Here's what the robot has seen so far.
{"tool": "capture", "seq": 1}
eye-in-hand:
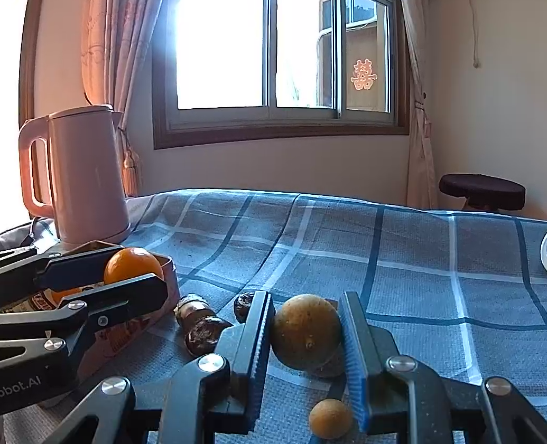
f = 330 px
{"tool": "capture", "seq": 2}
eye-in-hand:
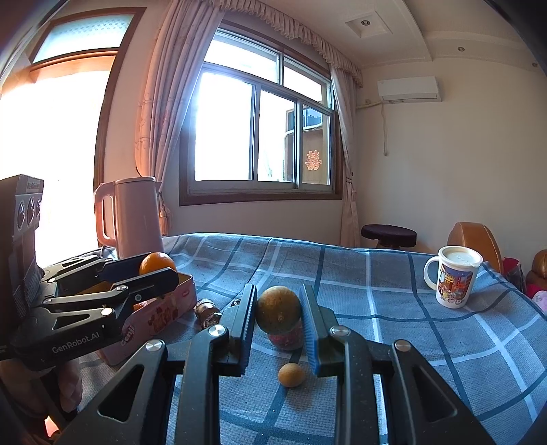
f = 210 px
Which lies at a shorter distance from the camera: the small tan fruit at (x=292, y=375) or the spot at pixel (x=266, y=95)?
small tan fruit at (x=292, y=375)
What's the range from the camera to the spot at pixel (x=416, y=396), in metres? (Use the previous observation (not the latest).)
0.06
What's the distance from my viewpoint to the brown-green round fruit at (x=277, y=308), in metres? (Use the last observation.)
0.10
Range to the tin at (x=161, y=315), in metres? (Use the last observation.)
0.24
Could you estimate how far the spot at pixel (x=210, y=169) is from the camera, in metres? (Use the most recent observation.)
1.39
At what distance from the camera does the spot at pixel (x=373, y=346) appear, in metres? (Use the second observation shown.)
0.07
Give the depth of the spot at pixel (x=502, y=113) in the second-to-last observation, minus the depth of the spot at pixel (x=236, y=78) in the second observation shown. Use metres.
0.53
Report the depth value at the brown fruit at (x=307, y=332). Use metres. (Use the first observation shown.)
0.10
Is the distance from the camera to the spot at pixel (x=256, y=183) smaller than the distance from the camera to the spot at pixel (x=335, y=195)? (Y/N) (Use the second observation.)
Y.
